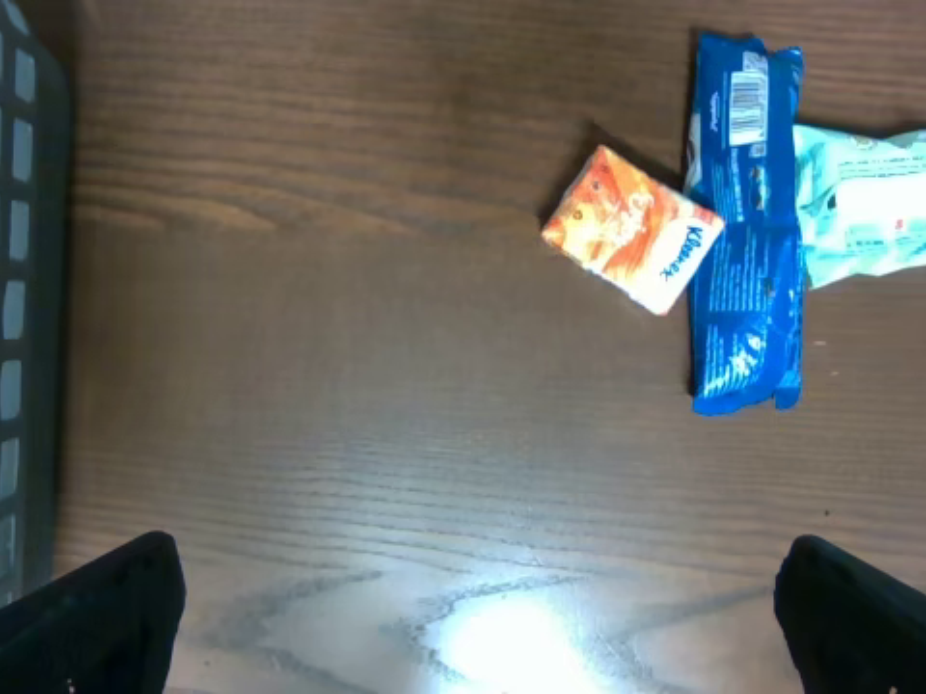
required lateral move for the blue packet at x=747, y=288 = right
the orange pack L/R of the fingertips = right
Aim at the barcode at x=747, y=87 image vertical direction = up
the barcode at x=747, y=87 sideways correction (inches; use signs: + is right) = 5.1
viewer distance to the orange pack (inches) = 11.7
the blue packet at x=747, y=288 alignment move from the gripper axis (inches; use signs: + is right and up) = [5.1, -1.3]
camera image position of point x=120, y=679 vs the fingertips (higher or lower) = lower
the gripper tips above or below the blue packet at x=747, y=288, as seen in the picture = below
